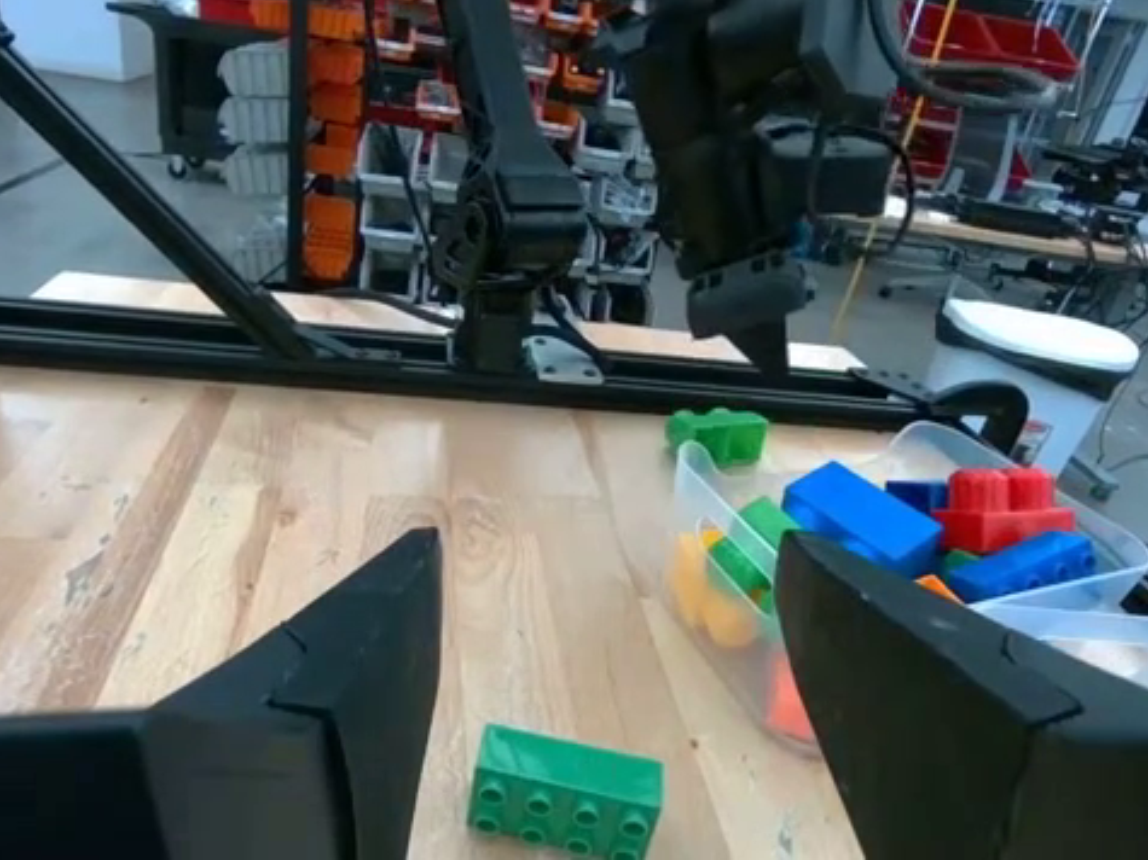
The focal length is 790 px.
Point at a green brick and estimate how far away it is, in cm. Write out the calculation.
Position in the image: (564, 795)
Endpoints: (473, 776), (657, 818)
Apparent size = sqrt((657 - 473)^2 + (818 - 776)^2) = 189 px
True size: about 6.3 cm
Depth = focal length * true size / apparent size = 790 * 6.3 / 189 = 26.3 cm
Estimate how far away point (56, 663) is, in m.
0.31
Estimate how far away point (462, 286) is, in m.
0.54
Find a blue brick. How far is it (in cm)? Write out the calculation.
Position in the image: (837, 506)
Endpoints: (793, 481), (933, 551)
Apparent size = sqrt((933 - 793)^2 + (551 - 481)^2) = 157 px
True size: about 6.4 cm
Depth = focal length * true size / apparent size = 790 * 6.4 / 157 = 32.2 cm
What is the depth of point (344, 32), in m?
2.11
